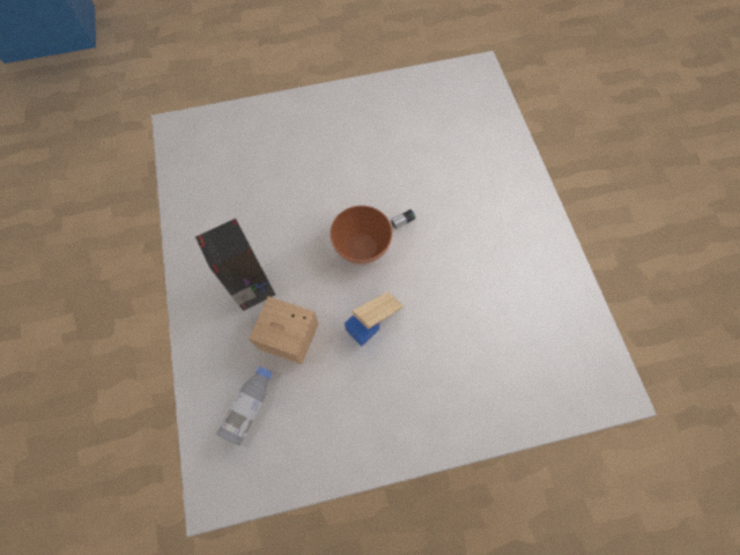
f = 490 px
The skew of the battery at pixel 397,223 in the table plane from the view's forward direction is 61 degrees.
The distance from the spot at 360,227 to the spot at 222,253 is 35 centimeters.
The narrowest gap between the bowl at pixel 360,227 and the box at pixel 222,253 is 15 centimeters.
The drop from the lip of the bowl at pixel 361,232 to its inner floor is 7 centimeters.
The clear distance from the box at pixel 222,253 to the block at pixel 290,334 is 3 centimeters.
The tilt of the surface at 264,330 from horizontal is 1 degree.
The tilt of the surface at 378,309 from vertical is 52 degrees.
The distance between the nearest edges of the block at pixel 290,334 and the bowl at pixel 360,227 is 13 centimeters.
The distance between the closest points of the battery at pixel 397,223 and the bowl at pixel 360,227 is 3 centimeters.
